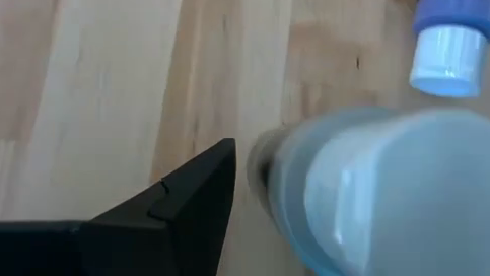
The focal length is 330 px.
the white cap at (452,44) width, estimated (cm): 2.7
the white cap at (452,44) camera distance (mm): 124
